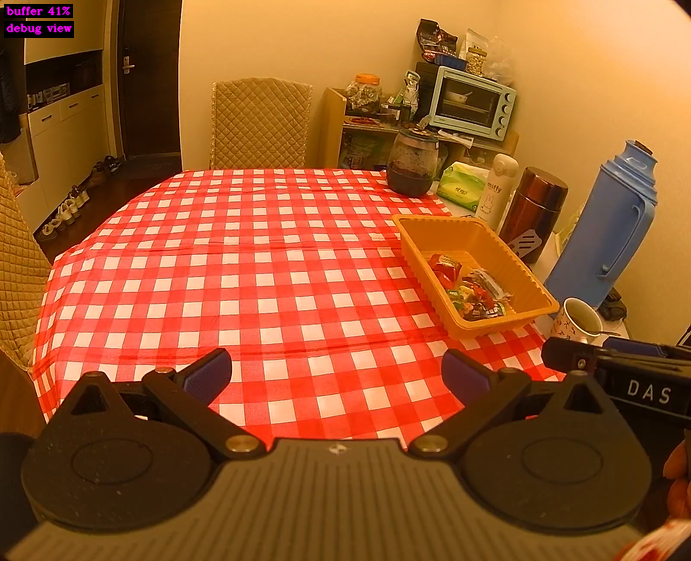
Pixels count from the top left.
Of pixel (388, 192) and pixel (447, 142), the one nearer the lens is pixel (388, 192).
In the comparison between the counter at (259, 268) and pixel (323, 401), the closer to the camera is pixel (323, 401).
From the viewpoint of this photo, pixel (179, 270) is 48 cm away.
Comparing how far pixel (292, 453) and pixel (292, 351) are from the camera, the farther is pixel (292, 351).
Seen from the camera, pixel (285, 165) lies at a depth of 138 cm.
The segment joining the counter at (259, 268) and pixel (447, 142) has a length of 123 cm.
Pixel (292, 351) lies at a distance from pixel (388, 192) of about 54 cm.
